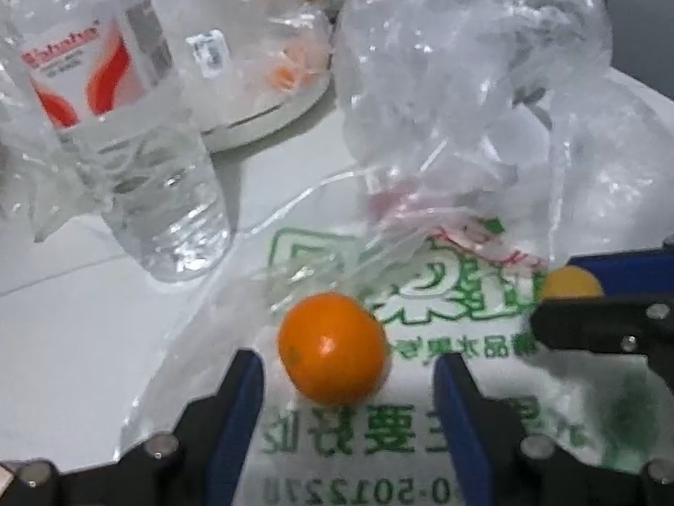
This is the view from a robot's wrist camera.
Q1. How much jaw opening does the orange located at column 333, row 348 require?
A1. about 3.9 centimetres

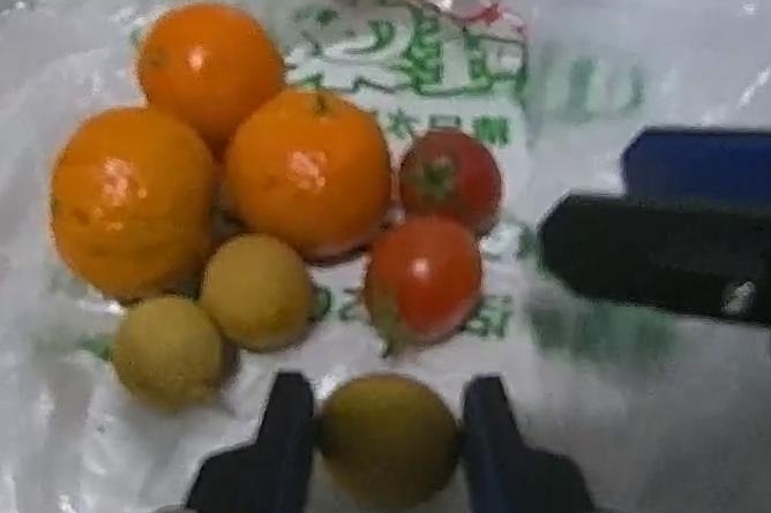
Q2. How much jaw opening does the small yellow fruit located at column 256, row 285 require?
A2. about 2.3 centimetres

